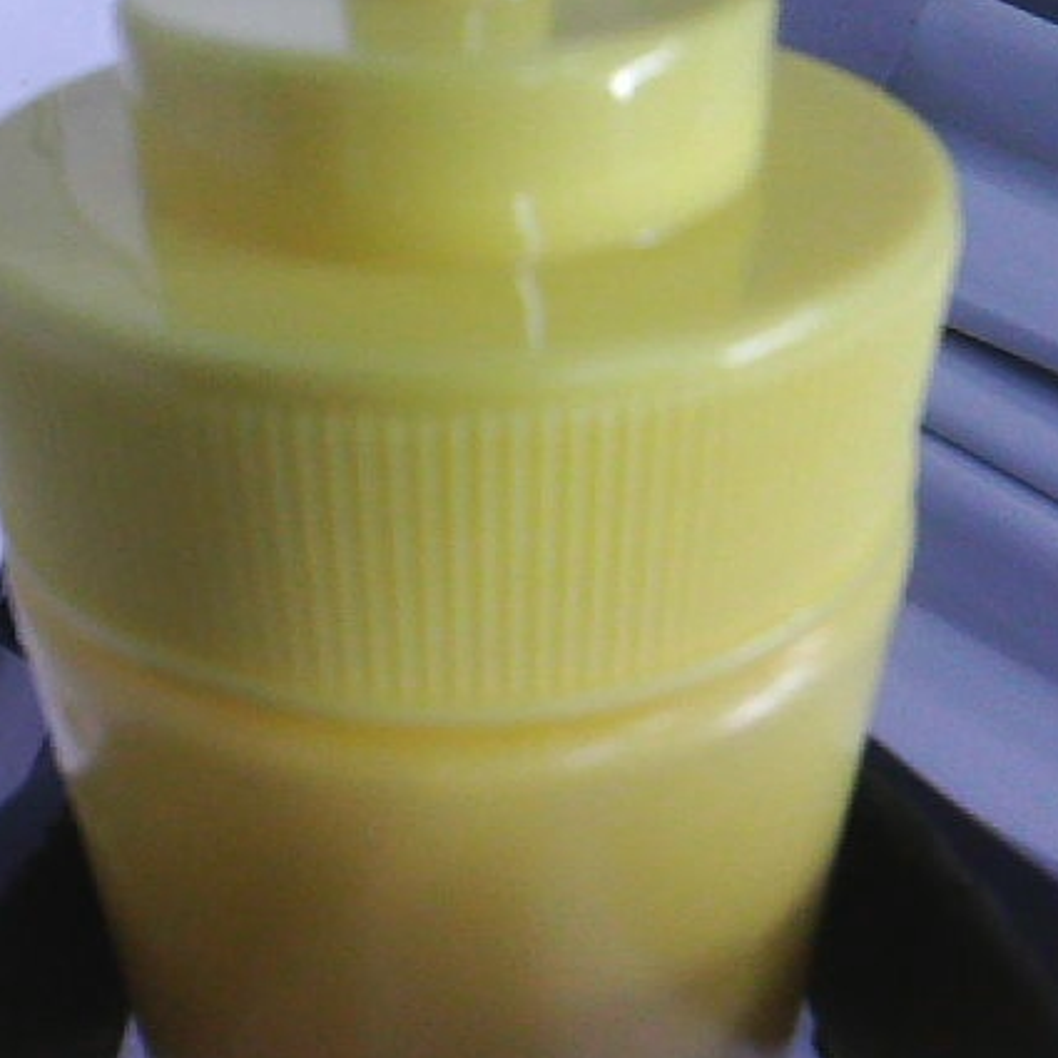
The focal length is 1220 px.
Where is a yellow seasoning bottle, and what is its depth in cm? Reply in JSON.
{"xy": [451, 332], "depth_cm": 5.8}
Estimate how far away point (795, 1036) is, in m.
0.066
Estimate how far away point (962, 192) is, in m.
0.850
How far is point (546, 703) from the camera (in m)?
0.064
